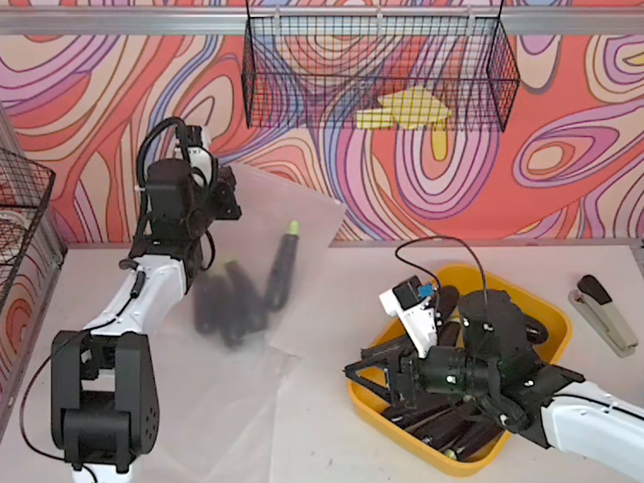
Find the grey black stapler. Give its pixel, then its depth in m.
(588, 300), 1.104 m
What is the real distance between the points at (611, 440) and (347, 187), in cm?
73.2
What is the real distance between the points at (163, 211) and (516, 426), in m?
0.51
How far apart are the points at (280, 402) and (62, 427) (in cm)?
43.1
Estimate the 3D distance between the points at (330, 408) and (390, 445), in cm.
11.0
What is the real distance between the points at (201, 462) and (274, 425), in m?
0.12
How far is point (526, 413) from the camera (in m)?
0.64
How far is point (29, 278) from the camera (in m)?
1.17
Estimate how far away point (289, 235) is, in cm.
109.7
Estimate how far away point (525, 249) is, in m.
1.25
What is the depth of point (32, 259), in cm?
119.3
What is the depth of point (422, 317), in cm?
74.9
